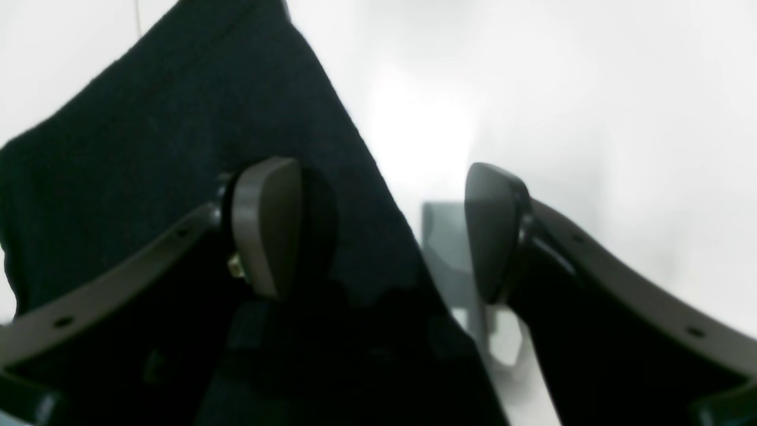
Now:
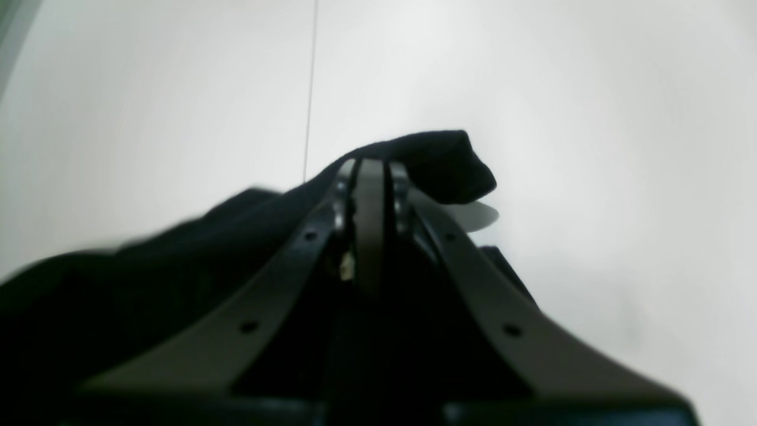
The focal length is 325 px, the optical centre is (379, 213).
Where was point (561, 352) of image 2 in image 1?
on the gripper
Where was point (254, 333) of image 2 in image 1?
on the gripper
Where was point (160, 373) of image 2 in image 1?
on the gripper
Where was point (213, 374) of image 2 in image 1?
on the gripper
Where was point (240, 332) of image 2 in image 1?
on the gripper
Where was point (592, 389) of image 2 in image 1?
on the gripper
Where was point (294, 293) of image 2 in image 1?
on the gripper
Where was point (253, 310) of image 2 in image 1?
on the gripper
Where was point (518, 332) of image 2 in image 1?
on the gripper
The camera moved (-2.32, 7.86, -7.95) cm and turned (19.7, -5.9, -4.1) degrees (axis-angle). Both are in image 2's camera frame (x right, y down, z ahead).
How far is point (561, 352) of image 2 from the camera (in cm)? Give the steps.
Match in image 1: it moves with the camera, so can't triangulate
Depth by eye ≈ 5.3 cm
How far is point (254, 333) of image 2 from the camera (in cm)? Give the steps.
Match in image 1: it moves with the camera, so can't triangulate
Depth by eye ≈ 5.7 cm
